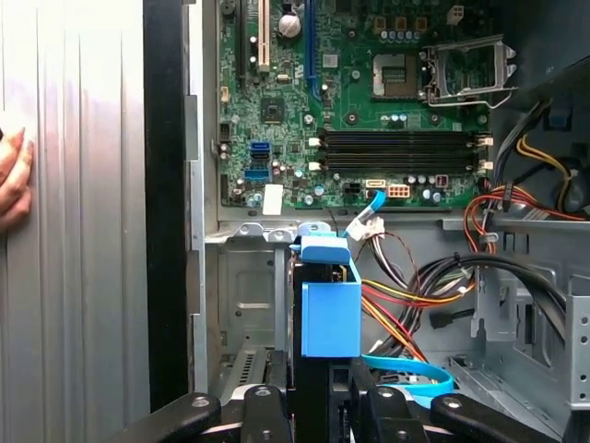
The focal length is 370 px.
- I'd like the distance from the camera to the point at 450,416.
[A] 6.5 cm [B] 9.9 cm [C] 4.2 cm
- [B]
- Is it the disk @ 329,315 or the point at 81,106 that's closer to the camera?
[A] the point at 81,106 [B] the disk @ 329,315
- [B]
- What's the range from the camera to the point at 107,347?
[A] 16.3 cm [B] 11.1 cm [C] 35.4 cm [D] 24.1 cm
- [C]
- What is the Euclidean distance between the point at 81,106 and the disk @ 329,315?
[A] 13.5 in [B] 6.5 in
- [A]
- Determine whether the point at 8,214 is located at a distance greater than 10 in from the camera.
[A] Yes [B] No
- [A]
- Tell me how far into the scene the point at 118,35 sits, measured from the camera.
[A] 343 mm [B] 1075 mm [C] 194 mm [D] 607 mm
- [A]
